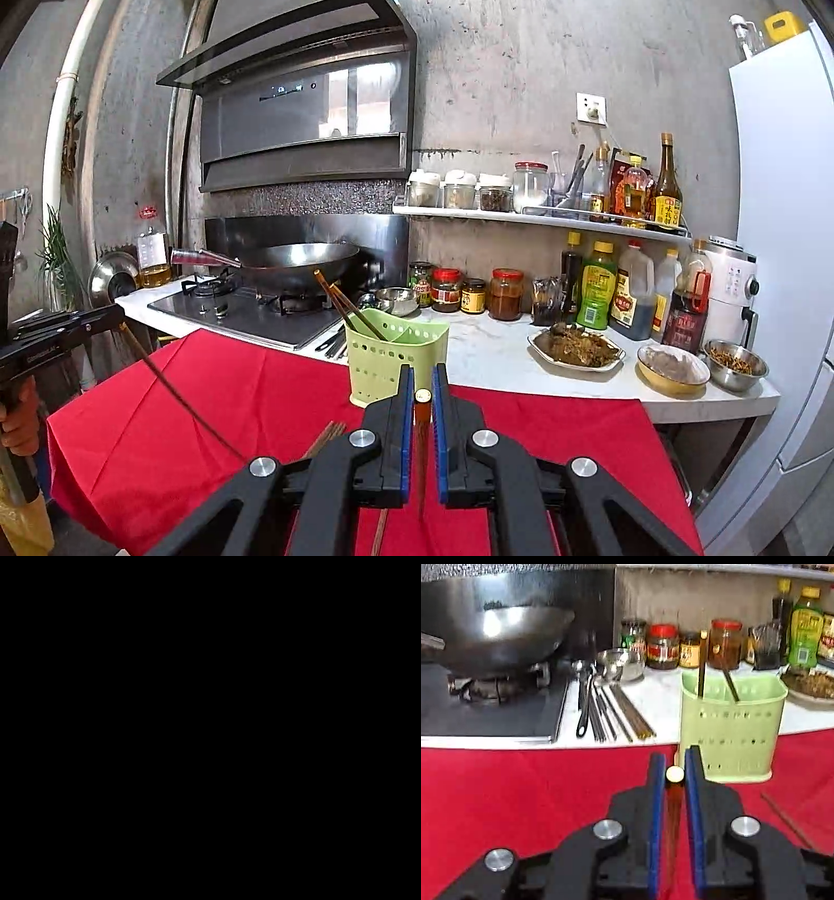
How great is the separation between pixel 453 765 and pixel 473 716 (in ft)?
0.51

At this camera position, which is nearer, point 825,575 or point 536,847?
point 536,847

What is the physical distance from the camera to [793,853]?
0.07 metres

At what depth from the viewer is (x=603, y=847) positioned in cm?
7.7

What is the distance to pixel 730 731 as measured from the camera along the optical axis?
1.424ft

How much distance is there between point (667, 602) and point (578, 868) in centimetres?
89.2

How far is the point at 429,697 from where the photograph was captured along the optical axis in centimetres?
69.7

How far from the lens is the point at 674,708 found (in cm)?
70.0

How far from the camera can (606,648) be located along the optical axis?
0.91m

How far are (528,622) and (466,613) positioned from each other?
0.687 ft

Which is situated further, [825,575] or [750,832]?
[825,575]

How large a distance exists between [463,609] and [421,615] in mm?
144

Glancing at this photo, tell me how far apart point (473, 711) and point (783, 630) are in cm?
82.6

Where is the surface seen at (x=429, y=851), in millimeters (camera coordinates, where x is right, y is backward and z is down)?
(-236, -346, 148)

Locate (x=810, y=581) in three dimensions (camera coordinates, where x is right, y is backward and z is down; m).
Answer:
(0.528, -0.830, -0.425)

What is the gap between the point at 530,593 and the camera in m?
0.83

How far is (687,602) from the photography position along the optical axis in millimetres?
875

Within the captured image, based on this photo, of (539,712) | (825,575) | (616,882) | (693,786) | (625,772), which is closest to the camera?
(616,882)

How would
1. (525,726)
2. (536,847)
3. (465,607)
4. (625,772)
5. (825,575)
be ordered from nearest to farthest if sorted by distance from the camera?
(536,847) → (625,772) → (525,726) → (825,575) → (465,607)

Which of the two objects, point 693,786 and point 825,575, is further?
point 825,575

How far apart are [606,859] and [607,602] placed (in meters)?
0.86

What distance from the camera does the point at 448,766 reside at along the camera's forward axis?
493 mm

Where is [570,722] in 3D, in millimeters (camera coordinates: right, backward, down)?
(-106, -641, -17)
